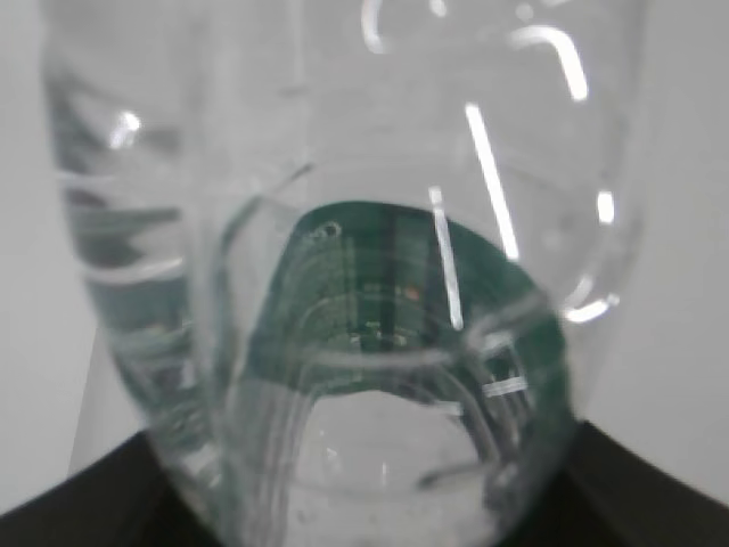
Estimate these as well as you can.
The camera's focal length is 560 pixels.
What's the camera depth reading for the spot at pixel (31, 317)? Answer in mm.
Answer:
364
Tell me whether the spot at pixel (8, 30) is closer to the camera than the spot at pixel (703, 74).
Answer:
No
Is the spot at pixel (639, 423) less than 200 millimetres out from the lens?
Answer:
No
